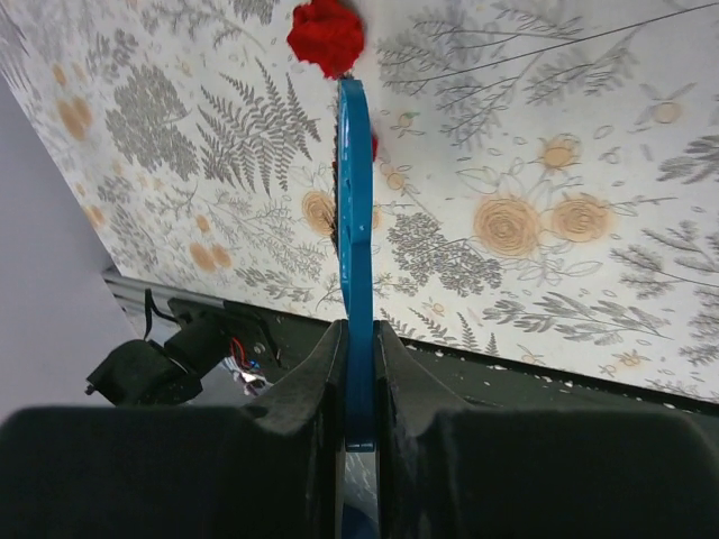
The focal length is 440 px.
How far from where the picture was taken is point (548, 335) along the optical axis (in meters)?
0.289

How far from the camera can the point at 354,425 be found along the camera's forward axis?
11.8 cm

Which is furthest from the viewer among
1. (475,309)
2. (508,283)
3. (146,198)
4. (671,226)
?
(146,198)

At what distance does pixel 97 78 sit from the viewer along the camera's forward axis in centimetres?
42.4

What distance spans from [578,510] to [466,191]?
251mm

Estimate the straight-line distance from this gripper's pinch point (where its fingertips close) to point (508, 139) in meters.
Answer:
0.149

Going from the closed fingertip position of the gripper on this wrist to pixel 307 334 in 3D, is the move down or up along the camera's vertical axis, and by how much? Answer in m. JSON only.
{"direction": "down", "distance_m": 0.043}

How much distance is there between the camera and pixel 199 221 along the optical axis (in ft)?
1.511

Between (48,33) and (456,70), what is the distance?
0.432 m

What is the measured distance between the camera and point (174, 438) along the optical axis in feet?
0.107

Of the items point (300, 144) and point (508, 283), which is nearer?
point (508, 283)

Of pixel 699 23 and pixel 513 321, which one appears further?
pixel 513 321

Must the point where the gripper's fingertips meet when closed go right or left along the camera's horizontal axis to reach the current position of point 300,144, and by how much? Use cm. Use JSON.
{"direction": "left", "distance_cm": 4.5}

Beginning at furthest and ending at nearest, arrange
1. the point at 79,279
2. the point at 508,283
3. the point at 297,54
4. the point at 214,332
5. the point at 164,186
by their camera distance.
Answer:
the point at 79,279 > the point at 214,332 > the point at 164,186 > the point at 508,283 > the point at 297,54

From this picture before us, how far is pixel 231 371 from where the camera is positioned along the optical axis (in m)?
0.626

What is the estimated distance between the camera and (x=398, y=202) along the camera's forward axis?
30.0 centimetres

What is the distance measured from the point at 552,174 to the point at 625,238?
5.1 centimetres

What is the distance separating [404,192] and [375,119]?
1.97 inches

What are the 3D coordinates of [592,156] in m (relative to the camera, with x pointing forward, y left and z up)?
(0.217, -0.114, 0.058)

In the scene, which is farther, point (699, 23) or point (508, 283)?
point (508, 283)

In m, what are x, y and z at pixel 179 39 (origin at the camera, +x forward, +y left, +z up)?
(0.334, 0.142, 0.180)

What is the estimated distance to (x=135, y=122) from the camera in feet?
1.407

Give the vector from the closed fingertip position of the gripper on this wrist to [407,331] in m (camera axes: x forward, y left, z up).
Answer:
(0.219, -0.038, -0.029)

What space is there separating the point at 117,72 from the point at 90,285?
1.432 ft

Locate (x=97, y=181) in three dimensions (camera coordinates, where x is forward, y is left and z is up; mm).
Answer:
(548, 336, 117)

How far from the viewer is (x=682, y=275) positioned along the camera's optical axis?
0.223m

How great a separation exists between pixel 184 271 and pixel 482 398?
384 mm
